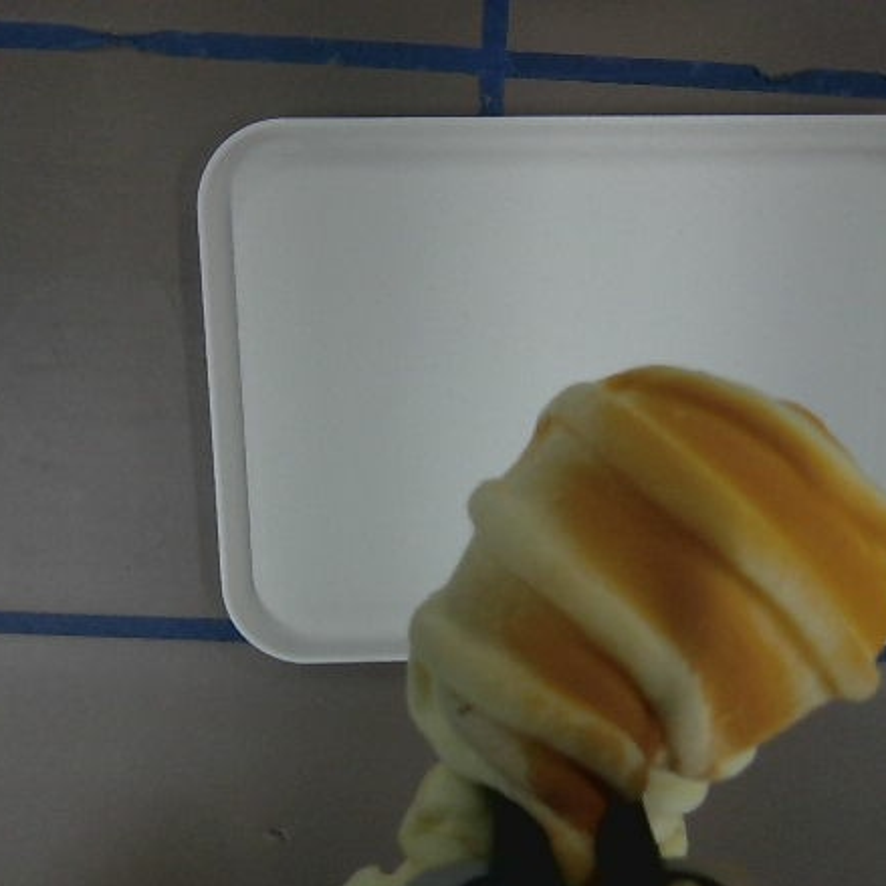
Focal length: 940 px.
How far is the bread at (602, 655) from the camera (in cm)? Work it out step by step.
Real size ~ 7.7 cm
Endpoints: (469, 790), (828, 430)
Size in the image = sqrt((828 - 469)**2 + (790 - 430)**2) = 508 px
Distance = focal length * real size / size in the image = 940 * 7.7 / 508 = 14.2 cm
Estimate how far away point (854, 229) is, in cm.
38.5
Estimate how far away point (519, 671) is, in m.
0.136
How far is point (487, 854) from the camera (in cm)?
14.0
